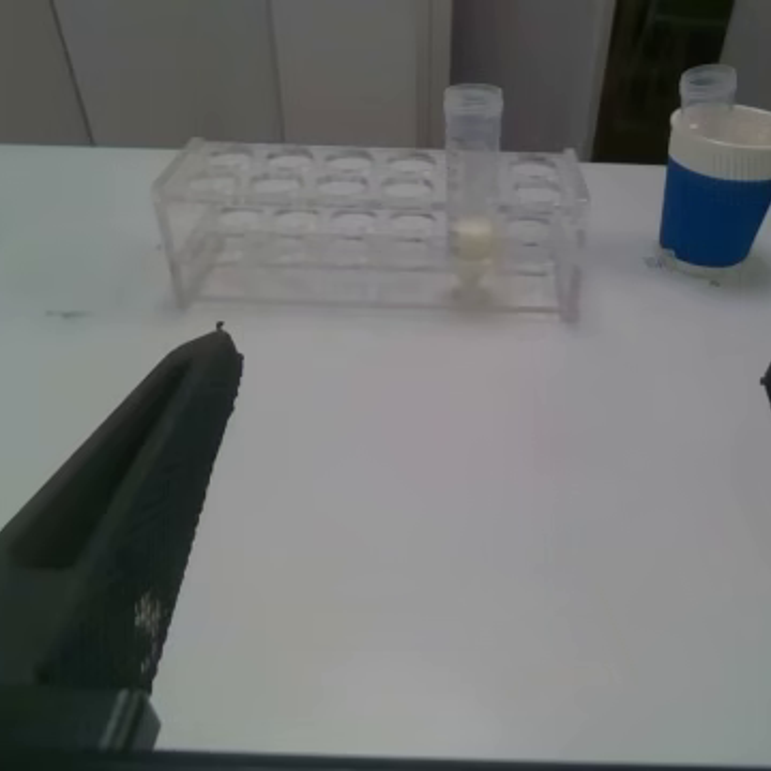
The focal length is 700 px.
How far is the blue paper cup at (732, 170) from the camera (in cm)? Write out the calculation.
Real size ≈ 10.2 cm
Opposite edges: (723, 271), (739, 105)
Size in pixels = √((739 - 723)² + (271 - 105)²) = 167 px
Depth = focal length · real size / size in pixels = 700 · 10.2 / 167 = 42.8 cm
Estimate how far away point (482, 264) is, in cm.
40.0
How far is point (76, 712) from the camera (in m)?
0.062
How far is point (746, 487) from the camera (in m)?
0.314
